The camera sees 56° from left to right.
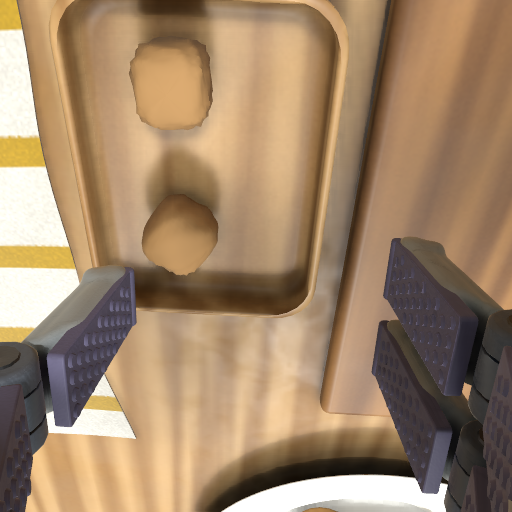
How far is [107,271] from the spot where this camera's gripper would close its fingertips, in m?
0.044

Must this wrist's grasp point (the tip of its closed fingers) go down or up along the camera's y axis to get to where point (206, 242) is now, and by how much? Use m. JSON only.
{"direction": "up", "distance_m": 0.025}

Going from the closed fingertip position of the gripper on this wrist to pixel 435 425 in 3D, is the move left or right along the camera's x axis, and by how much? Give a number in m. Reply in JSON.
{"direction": "right", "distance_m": 0.037}

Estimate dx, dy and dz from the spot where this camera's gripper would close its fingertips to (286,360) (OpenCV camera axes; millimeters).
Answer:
(19, 46, 168)

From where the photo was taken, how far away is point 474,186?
0.685 feet

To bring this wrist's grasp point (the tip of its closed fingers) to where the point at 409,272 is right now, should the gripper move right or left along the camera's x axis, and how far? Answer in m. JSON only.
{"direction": "right", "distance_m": 0.037}

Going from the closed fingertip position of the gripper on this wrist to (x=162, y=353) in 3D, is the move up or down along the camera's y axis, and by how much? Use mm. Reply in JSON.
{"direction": "down", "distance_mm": 42}

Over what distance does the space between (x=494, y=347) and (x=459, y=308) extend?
0.011m

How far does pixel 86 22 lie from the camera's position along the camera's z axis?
0.187 metres

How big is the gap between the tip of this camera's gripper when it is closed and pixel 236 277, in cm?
12.8

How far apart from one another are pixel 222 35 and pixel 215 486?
1.089 ft

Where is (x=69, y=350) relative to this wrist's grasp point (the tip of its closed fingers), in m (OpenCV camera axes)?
(-0.038, 0.001, -0.031)

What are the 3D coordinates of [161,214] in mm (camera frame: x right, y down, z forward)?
(-41, -18, 210)

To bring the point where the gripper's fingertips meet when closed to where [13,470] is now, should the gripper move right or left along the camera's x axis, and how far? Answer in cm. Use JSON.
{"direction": "left", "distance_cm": 3.7}

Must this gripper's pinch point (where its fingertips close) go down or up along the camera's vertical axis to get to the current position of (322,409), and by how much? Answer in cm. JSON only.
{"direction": "down", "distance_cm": 7.8}

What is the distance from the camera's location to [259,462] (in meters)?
0.361

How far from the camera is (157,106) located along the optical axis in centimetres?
17.6

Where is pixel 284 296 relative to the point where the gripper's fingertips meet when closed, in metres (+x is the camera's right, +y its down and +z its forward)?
(0.015, 0.003, 0.127)

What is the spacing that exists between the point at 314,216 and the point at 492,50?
0.095 m

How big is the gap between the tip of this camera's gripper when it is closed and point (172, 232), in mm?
90
